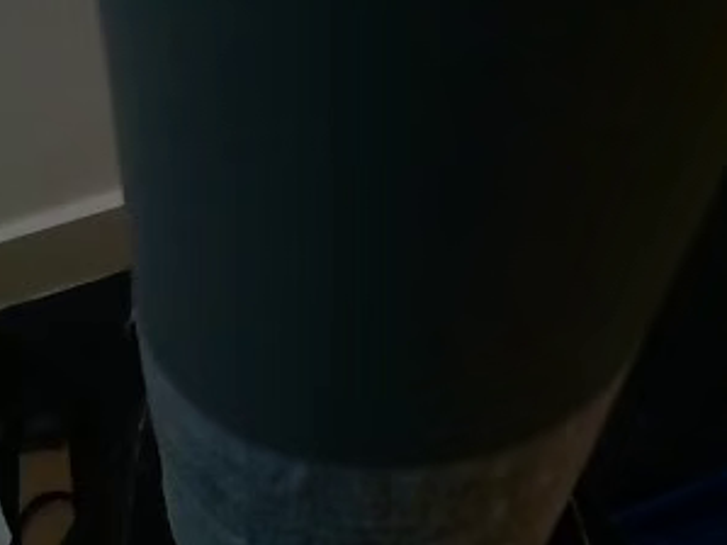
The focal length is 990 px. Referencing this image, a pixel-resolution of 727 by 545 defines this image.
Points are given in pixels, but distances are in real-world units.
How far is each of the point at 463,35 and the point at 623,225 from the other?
1.4 cm

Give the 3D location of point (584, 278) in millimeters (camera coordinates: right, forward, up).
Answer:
(11, 51, 0)

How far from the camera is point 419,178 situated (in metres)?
0.046

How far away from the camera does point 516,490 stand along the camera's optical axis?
5.9 cm

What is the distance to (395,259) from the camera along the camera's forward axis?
4.8cm

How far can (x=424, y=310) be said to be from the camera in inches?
1.97

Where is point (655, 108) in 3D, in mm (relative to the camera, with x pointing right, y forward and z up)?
(13, 45, 7)

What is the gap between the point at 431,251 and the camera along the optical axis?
0.048m

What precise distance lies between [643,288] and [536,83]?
17 mm

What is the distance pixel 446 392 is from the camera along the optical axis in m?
0.053

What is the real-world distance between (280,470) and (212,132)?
0.066 feet

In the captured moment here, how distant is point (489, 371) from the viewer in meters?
0.053

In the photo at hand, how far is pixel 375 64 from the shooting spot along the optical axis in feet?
0.140

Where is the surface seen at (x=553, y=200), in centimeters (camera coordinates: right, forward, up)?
(0.9, 4.7, 0.3)

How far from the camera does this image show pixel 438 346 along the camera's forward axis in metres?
0.052

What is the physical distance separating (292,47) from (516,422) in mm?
25
